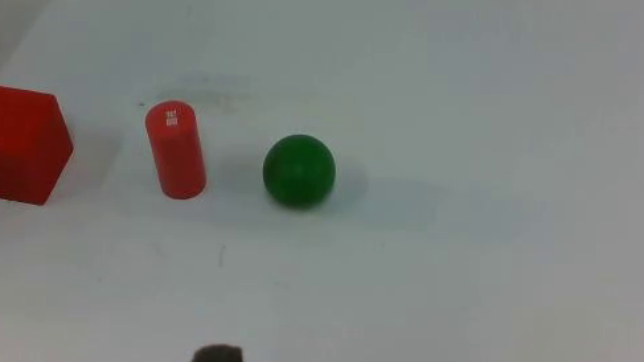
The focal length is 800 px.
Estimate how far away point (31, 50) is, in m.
0.579
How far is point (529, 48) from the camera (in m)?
0.572
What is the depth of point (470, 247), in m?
0.463
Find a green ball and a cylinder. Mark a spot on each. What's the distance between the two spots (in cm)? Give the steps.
Green ball: pixel (298, 172), depth ≈ 46.1 cm
Cylinder: pixel (176, 149), depth ≈ 46.0 cm
Gap across the image ≈ 7.1 cm
Depth gap = 46.1 − 46.0 = 0.1 cm
Distance = √(gap across the image² + depth gap²) = √(7.1² + 0.1²) = 7.1 cm
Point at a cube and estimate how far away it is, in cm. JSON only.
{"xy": [11, 144], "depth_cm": 45.9}
